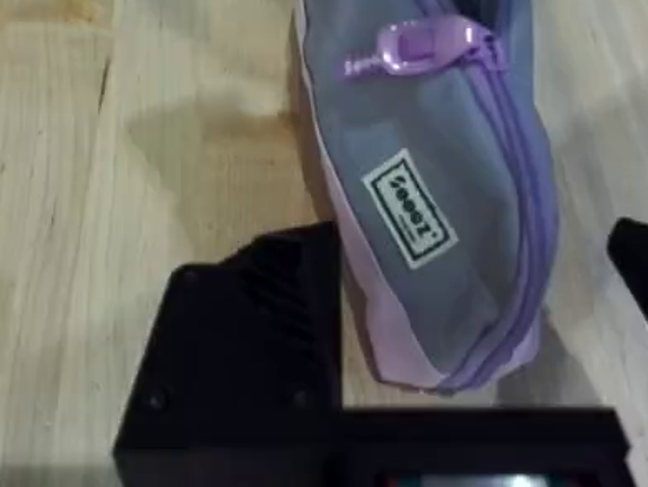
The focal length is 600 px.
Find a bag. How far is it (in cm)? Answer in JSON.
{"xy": [416, 2], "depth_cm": 20.7}
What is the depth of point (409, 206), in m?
0.22
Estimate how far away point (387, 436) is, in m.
0.10
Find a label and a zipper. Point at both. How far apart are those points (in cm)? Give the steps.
Label: pixel (412, 215), depth: about 21.5 cm
Zipper: pixel (494, 348), depth: about 20.4 cm
Difference across the image: about 5.1 cm
Depth difference = 21.5 - 20.4 = 1.1 cm
Distance = sqrt(difference across the image^2 + depth difference^2) = sqrt(5.1^2 + 1.1^2) = 5.2 cm
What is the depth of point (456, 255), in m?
0.21
